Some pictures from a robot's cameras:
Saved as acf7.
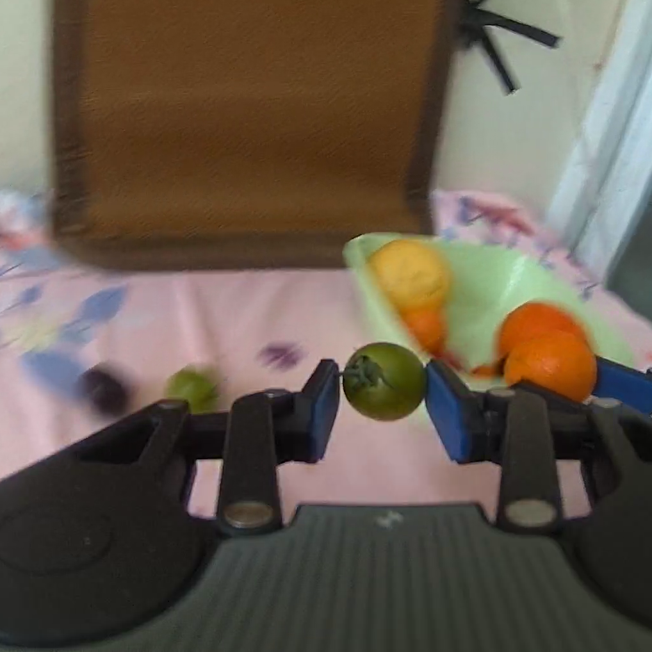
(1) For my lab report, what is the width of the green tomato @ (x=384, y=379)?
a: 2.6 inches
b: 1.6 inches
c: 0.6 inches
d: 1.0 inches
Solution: d
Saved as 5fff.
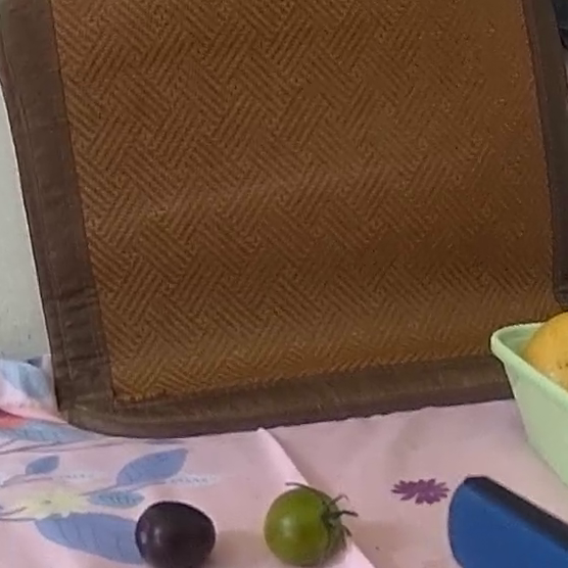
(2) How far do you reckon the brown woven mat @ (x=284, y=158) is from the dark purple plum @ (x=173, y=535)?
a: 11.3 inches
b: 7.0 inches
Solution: a
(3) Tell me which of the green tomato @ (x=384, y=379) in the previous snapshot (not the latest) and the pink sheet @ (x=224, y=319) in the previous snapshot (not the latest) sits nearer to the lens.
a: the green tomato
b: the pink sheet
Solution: a
